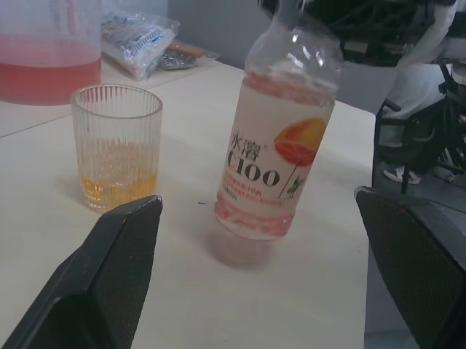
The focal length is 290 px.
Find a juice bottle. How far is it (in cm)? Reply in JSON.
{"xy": [293, 65], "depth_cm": 16.4}
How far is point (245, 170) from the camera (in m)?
0.199
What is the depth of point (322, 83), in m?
0.169
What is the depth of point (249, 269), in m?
0.229
